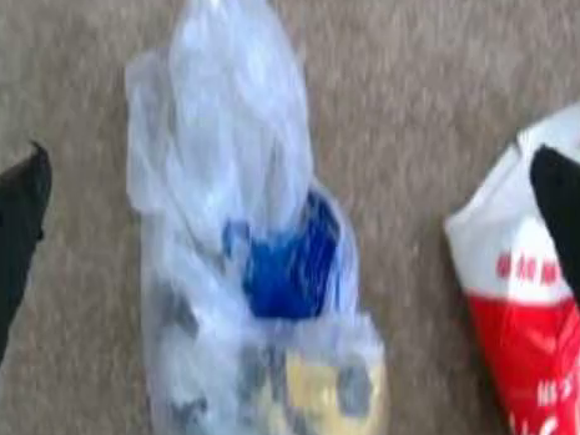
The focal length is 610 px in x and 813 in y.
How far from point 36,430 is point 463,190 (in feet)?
0.62

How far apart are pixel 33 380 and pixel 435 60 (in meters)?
0.21

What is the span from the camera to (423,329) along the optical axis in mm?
250

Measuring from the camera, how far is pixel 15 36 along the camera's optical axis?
240 mm

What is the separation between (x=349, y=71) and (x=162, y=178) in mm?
110

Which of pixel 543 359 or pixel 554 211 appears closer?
pixel 554 211

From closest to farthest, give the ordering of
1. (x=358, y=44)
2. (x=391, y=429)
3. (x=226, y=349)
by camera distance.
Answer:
(x=226, y=349) → (x=391, y=429) → (x=358, y=44)

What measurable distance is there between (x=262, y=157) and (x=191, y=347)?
1.90 inches

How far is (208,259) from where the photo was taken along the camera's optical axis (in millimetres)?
188

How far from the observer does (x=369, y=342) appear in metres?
0.19

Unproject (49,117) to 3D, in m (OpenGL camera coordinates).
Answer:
(-0.096, 0.030, -0.234)

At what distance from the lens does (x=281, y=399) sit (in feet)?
0.58

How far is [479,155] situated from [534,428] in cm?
10.7

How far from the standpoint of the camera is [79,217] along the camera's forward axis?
22.6cm

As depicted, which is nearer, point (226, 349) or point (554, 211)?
point (554, 211)

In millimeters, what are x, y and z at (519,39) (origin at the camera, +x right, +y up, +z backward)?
(117, 69, -315)

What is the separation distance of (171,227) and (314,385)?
5.9cm

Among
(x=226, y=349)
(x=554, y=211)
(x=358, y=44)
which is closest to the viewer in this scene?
(x=554, y=211)

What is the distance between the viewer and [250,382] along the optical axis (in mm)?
176

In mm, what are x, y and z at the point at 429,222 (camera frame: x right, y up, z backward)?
(59, -1, -266)

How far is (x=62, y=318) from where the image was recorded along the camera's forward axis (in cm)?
21.4

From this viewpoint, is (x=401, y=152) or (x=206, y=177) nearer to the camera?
(x=206, y=177)

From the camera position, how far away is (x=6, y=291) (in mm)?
98
